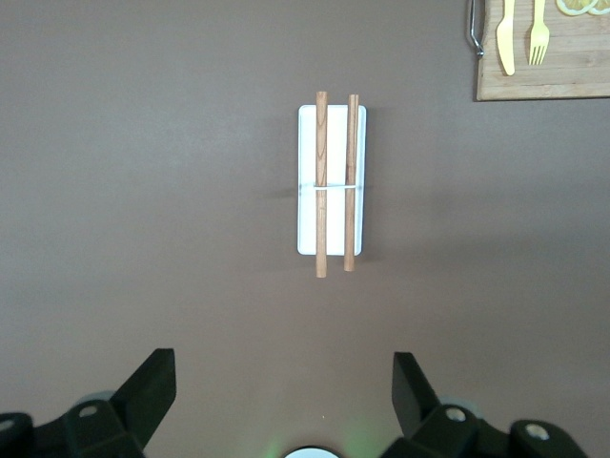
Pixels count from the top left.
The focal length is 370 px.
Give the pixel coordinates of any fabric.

No fabric in view, so I can't say.

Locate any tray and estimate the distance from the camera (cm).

(336, 144), 54.4 cm

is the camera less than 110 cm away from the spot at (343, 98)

Yes.

